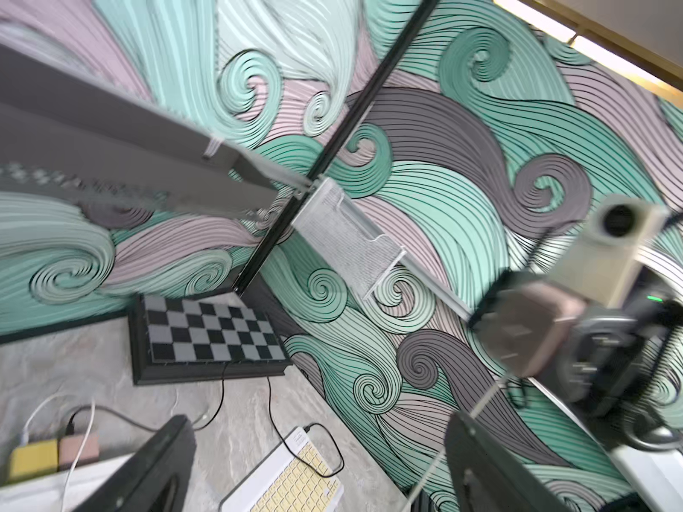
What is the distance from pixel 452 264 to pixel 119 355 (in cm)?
73.2

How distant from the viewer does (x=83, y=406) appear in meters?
0.396

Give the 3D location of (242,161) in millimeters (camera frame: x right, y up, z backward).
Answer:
(-182, 161, -511)

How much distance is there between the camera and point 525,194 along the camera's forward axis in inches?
26.93

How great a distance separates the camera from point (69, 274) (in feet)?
1.460

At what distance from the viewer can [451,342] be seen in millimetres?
743

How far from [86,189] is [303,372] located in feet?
2.462

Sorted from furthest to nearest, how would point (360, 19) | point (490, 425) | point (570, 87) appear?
point (490, 425) → point (570, 87) → point (360, 19)

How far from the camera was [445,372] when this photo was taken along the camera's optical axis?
0.750m

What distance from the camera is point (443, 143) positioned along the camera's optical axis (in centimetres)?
73.2

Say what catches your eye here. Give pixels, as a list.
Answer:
- charger [531, 327]

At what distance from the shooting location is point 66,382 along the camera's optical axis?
1.315ft

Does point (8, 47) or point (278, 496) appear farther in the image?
point (278, 496)

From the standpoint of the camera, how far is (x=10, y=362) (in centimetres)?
37.3

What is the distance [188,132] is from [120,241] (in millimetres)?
237

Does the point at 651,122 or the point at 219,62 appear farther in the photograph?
the point at 651,122

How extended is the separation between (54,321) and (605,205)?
2.459ft

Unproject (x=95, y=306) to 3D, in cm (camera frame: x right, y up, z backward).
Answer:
(-47.7, -9.2, -51.7)
